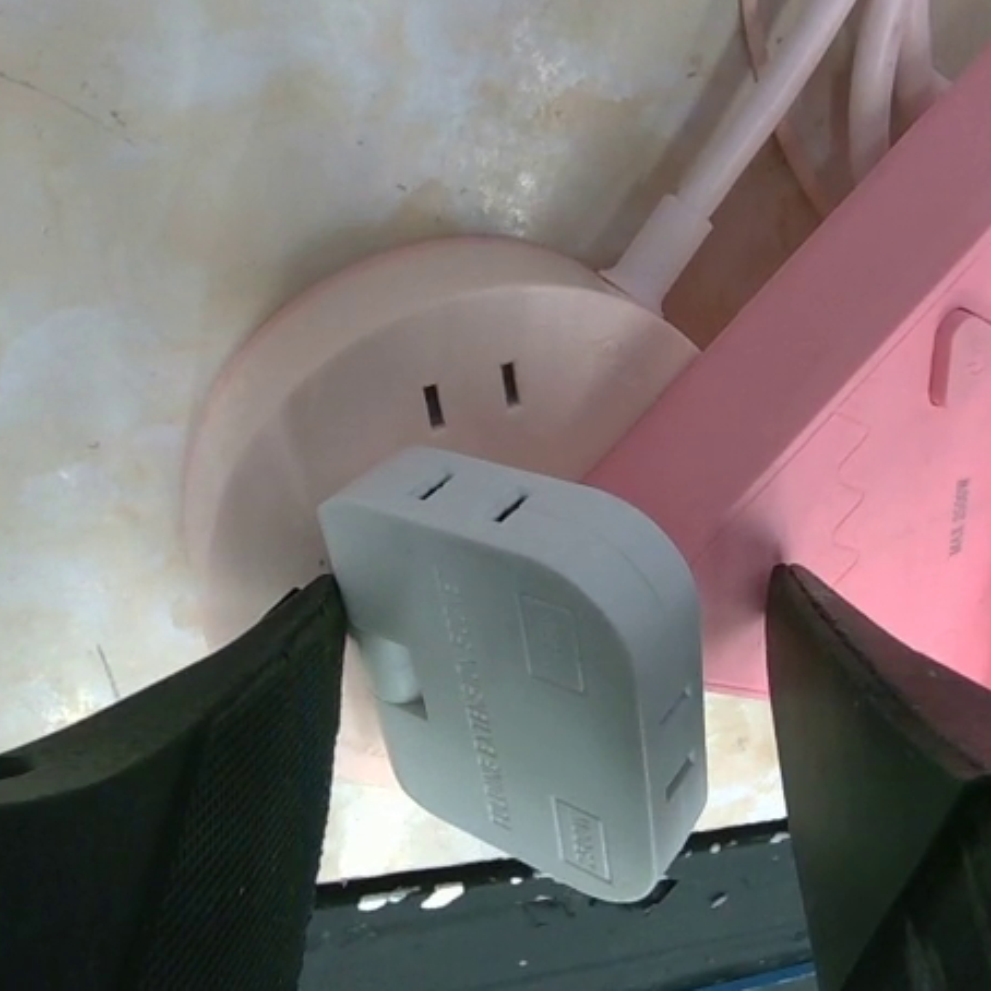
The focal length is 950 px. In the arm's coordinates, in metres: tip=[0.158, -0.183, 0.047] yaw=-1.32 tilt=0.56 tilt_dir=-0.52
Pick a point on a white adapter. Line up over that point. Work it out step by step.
White adapter: at (518, 586)
Where the gripper would land: (563, 589)
Error right in the picture ≈ -0.017 m
Error up in the picture ≈ 0.020 m
Picture right, in the arm's axes = (cos(yaw), sin(yaw)) = (cos(-1.32), sin(-1.32)) = (0.248, -0.969)
Picture up, in the arm's axes = (-sin(yaw), cos(yaw)) = (0.969, 0.248)
Move = error right × picture right + error up × picture up = -0.017 × (0.248, -0.969) + 0.020 × (0.969, 0.248) = (0.015, 0.021) m
New position = tip + move = (0.158, -0.183) + (0.015, 0.021) = (0.173, -0.162) m
Length of the move = √(0.015² + 0.021²) = 0.026 m
Lined up before moving (within 0.02 m)? 0.026 ≥ 0.02, so no
